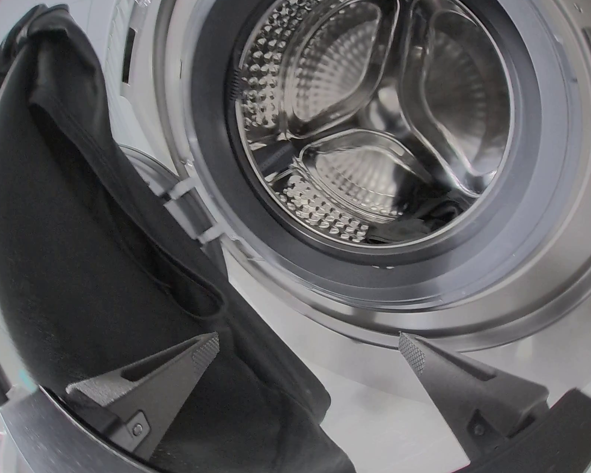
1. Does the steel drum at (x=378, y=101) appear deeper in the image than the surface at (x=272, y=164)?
no
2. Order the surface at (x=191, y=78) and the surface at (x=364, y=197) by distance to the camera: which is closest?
the surface at (x=191, y=78)
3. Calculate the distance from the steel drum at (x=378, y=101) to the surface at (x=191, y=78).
304 mm
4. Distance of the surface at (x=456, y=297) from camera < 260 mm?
yes
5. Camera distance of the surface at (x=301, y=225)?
286 mm
